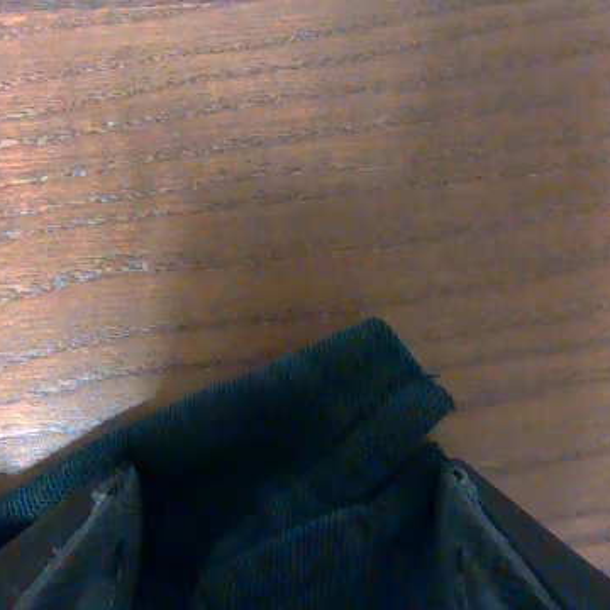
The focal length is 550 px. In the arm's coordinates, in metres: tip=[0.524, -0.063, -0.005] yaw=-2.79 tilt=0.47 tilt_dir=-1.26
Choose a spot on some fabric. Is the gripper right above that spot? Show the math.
Fabric: pixel (304, 500)
Spot straight below the gripper: (285, 502)
Gap right in the image ≈ 0.004 m
Gap up in the image ≈ 0.001 m
Image right, in the arm's axes = (cos(yaw), sin(yaw)) = (cos(-2.79), sin(-2.79)) = (-0.939, -0.344)
Image up, in the arm's axes = (-sin(yaw), cos(yaw)) = (0.344, -0.939)
Move = gap right · image right + gap up · image up = 0.004 · (-0.939, -0.344) + 0.001 · (0.344, -0.939) = (-0.003, -0.002) m
New position = tip + move = (0.524, -0.063) + (-0.003, -0.002) = (0.521, -0.065) m
Length of the move = √((-0.003)² + (-0.002)²) = 0.004 m
Lined up (within 0.02 m)? 0.004 < 0.02, so yes
